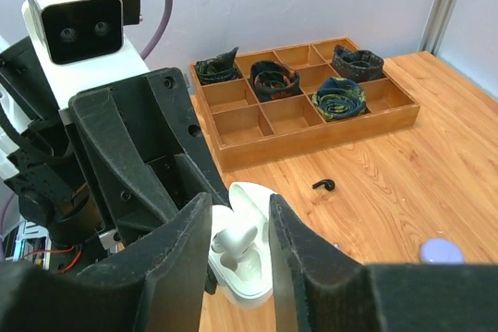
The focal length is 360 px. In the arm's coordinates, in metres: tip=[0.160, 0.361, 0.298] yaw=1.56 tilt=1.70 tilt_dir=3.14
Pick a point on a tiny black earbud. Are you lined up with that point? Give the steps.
Tiny black earbud: at (324, 184)
Going straight down, the gripper lands at: (240, 219)
Gap right in the picture ≈ 0.108 m
Gap up in the picture ≈ 0.268 m
Picture right, in the arm's axes = (cos(yaw), sin(yaw)) = (cos(1.56), sin(1.56)) = (0.011, 1.000)
Picture up, in the arm's axes = (-sin(yaw), cos(yaw)) = (-1.000, 0.011)
Move = gap right × picture right + gap up × picture up = 0.108 × (0.011, 1.000) + 0.268 × (-1.000, 0.011) = (-0.267, 0.111) m
Target = tip + move = (0.160, 0.361) + (-0.267, 0.111) = (-0.107, 0.472) m
Length of the move = √((-0.267)² + 0.111²) = 0.289 m
Lined up (within 0.02 m)? 0.289 ≥ 0.02, so no
